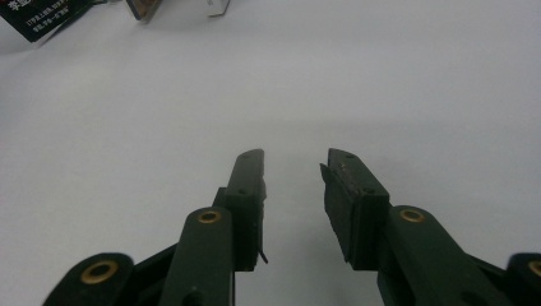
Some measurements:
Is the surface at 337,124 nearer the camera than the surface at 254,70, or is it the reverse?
the surface at 337,124
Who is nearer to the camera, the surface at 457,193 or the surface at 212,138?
the surface at 457,193
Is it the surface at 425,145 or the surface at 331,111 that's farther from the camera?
the surface at 331,111
